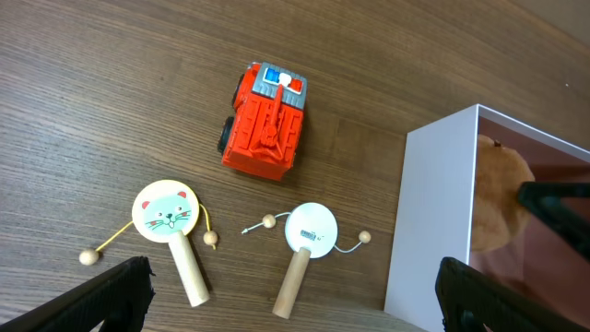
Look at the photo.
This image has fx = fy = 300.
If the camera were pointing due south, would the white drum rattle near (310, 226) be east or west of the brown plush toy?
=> East
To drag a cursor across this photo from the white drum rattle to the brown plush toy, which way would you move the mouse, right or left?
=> Right
